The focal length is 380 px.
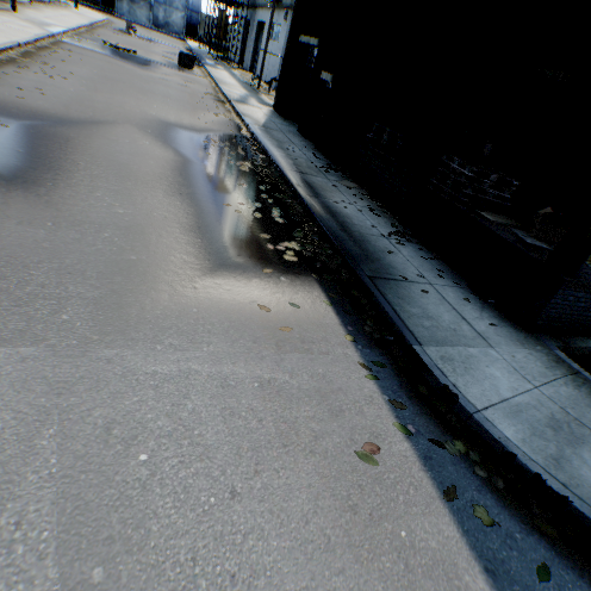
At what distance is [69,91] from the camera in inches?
468

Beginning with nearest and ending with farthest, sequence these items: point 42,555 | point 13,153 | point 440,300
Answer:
point 42,555 < point 440,300 < point 13,153

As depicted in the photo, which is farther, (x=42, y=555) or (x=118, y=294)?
(x=118, y=294)

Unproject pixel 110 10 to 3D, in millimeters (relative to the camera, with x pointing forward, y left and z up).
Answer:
(52078, 22821, 35212)

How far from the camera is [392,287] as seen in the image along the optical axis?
6.17 metres

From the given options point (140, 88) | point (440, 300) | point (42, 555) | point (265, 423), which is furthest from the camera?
point (140, 88)

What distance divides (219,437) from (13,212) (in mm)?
4376

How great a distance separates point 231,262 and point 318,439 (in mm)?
3218

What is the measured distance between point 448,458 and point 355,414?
1012 mm

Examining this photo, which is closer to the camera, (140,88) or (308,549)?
(308,549)

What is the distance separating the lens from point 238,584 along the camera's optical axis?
227cm

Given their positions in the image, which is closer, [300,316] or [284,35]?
[300,316]

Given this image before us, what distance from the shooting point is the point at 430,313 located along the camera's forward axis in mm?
5747

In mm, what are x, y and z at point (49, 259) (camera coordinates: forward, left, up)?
(4667, 2845, 395)

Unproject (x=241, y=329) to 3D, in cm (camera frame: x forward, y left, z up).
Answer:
(449, 62, -42)

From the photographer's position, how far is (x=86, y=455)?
2.75m

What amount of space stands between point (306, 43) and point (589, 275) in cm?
1495

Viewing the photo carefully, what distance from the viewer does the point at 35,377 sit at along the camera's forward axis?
3.22 m

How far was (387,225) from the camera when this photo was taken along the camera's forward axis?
9.05m

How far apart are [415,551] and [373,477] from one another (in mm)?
637

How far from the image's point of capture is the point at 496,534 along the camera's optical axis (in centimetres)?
300

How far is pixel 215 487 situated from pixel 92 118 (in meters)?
10.4

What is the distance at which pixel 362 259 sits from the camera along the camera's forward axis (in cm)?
685
